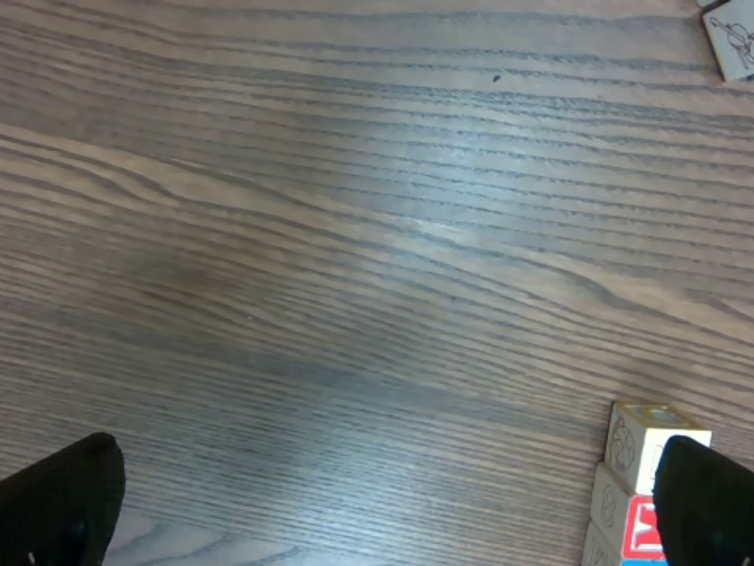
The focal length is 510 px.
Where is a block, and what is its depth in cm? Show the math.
Position in the image: (647, 423)
Opposite edges: (611, 466), (678, 410)
Apparent span = sqrt((678 - 611)**2 + (466 - 410)**2) = 87 px
True span ~ 3.9 cm
Depth = focal length * true span / apparent span = 510 * 3.9 / 87 = 22.9 cm
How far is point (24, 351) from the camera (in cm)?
21.9
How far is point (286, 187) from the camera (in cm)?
21.6
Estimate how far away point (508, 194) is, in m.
0.222
